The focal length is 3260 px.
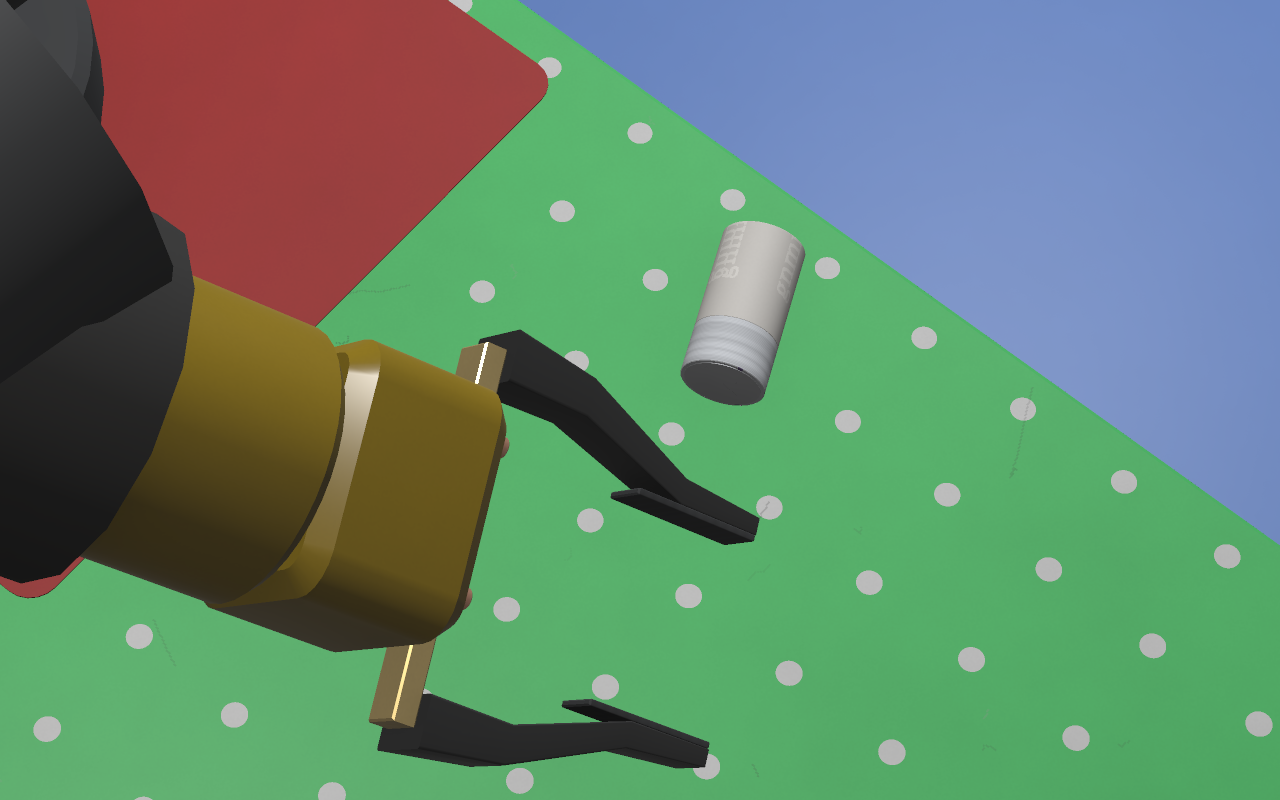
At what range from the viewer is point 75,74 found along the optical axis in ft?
3.245

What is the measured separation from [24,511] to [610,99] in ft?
1.409

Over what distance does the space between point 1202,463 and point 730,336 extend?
104.7 centimetres

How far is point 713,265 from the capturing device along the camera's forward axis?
0.984 meters

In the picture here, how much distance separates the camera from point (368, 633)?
2.257 ft

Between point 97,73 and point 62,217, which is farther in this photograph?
point 97,73

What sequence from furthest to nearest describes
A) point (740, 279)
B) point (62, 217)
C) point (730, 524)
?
1. point (740, 279)
2. point (730, 524)
3. point (62, 217)

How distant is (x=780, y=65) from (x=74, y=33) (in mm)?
1126

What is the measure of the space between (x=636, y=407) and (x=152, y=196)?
0.166m

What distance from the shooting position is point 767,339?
96.7 centimetres

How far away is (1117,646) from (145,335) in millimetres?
401

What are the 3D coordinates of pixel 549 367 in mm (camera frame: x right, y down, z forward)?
(-20, -7, 725)

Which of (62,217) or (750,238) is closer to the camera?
(62,217)

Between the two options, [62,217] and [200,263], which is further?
[200,263]

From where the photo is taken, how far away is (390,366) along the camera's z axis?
67.8 centimetres

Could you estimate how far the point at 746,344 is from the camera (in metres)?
0.962

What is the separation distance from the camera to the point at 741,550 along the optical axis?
37.73 inches

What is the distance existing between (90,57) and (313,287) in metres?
0.098

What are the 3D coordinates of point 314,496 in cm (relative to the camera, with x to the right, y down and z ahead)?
(-6.6, 2.0, 66.2)

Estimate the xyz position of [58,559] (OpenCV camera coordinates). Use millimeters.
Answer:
(-115, 31, 644)

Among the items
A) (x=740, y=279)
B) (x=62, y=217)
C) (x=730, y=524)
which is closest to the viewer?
(x=62, y=217)

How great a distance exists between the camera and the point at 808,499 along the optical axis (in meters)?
0.967

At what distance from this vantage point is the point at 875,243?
2.026m
